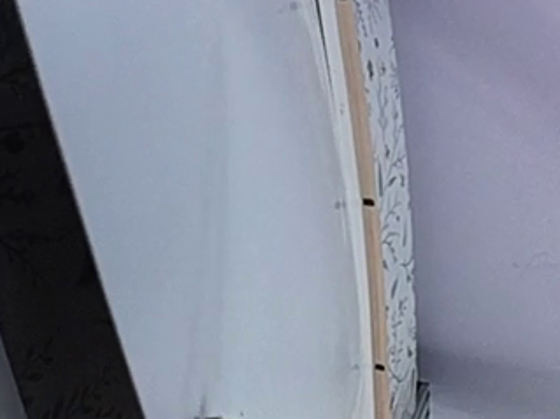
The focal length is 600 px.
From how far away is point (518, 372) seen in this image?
66.9 centimetres

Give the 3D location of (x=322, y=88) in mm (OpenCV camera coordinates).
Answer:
(23, -65, 320)

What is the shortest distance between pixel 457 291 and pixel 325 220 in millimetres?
416

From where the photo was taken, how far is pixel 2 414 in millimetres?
129

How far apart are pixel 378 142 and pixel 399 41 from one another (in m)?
0.185

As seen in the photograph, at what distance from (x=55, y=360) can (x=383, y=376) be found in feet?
0.996

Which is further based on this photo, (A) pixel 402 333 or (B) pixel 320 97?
(A) pixel 402 333

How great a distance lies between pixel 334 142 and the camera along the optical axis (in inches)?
13.38

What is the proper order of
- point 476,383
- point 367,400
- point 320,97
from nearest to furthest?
point 320,97
point 367,400
point 476,383

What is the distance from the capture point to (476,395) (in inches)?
27.54

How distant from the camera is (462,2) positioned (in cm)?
58.8

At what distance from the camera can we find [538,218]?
0.616 metres

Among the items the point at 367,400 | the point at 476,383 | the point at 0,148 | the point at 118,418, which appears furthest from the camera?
the point at 476,383

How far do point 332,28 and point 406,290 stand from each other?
0.326m

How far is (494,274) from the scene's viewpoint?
653mm

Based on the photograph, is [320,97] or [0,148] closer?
[0,148]

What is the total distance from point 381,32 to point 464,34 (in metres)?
0.126

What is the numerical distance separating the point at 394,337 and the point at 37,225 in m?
0.440

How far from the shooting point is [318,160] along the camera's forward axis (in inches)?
12.09

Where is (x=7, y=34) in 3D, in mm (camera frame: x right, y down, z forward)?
(-76, -49, 150)

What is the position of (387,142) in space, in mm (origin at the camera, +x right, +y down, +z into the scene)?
(96, -58, 528)

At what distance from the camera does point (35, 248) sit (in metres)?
0.163

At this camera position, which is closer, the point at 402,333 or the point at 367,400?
the point at 367,400
